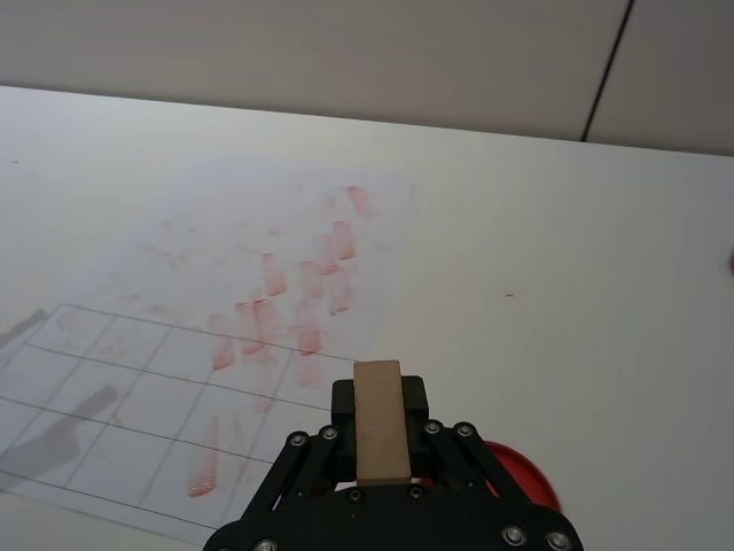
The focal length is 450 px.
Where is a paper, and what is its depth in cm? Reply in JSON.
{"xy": [154, 398], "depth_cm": 24.5}
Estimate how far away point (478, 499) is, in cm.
10.8
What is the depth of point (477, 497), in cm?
10.8
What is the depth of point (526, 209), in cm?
35.5
